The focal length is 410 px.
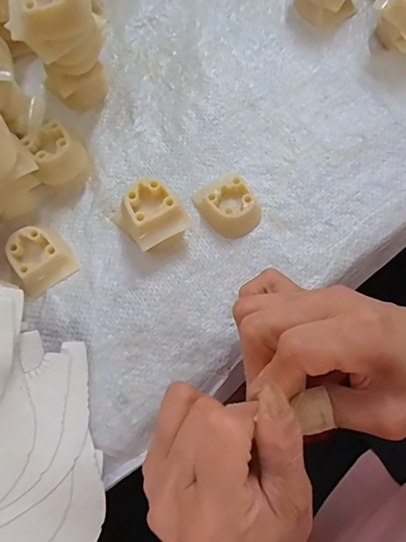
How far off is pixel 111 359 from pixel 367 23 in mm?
331

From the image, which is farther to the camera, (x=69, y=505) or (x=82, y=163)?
(x=82, y=163)

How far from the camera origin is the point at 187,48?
333 mm

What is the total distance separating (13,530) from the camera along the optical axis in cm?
23.6

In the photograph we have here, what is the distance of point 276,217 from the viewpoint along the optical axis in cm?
29.3

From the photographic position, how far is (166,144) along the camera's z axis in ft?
1.016

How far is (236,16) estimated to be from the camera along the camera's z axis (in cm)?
34.0

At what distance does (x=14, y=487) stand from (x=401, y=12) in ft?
1.315

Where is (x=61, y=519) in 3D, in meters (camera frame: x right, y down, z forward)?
(-0.085, 0.149, 0.242)

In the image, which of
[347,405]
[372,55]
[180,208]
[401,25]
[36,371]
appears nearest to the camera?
[347,405]

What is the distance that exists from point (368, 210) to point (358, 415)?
161mm

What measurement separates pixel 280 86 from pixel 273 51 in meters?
0.033

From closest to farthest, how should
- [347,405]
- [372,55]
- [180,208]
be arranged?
[347,405], [180,208], [372,55]

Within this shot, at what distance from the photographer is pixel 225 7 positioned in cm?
34.3

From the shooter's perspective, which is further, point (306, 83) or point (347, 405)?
point (306, 83)

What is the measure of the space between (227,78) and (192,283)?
16.8 cm

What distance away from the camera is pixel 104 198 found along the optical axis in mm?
298

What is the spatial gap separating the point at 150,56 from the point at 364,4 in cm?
18.1

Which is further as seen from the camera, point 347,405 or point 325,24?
point 325,24

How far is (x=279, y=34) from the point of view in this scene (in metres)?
0.338

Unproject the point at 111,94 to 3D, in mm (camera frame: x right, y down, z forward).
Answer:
(-72, -138, 324)

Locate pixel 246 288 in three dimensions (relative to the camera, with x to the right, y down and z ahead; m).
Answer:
(0.026, 0.011, 0.238)

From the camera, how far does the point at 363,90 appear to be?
32.1cm
